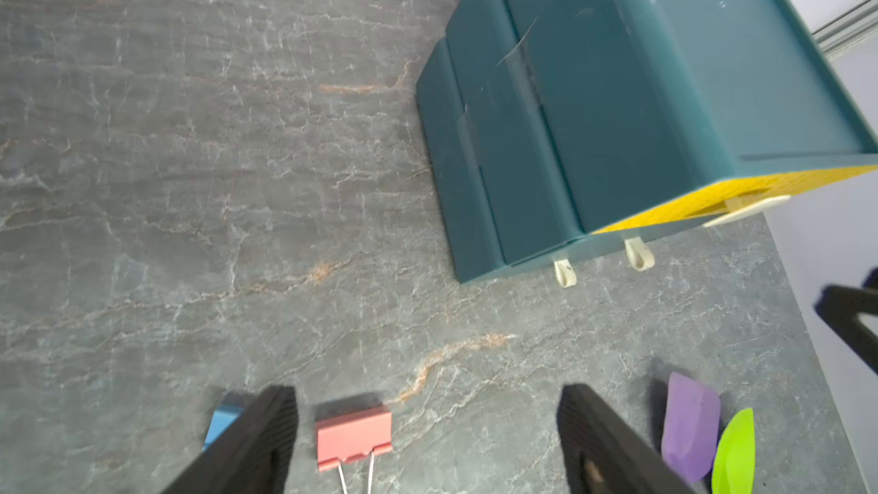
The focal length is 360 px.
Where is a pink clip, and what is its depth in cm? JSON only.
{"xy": [354, 436], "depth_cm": 24.6}
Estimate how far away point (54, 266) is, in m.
0.230
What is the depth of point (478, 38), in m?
0.277
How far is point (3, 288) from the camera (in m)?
0.217
